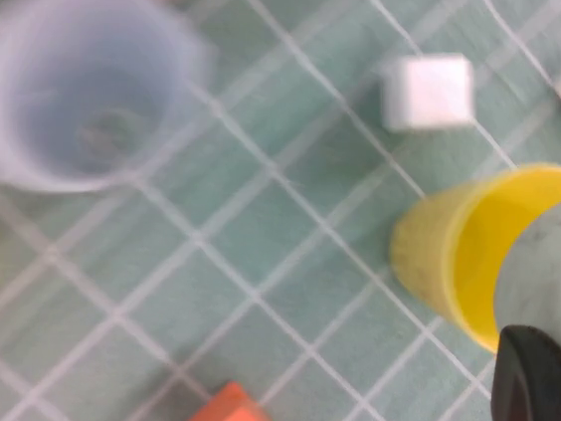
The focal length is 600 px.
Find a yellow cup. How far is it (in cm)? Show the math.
Position in the image: (443, 276)
Edges: (433, 308), (517, 169)
Apparent size = √((517 - 433)² + (308 - 169)²) = 162 px
True size ≈ 7.0 cm
Distance from the camera = focal length · true size / apparent size = 600 · 7.0 / 162 = 25.9 cm
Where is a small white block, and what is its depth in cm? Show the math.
Position in the image: (428, 94)
Edges: (425, 57), (430, 128)
Apparent size = √((430 - 425)² + (128 - 57)²) = 71 px
True size ≈ 3.6 cm
Distance from the camera = focal length · true size / apparent size = 600 · 3.6 / 71 = 30.4 cm
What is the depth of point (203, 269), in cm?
29.7
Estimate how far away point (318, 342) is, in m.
0.311
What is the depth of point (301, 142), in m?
0.315
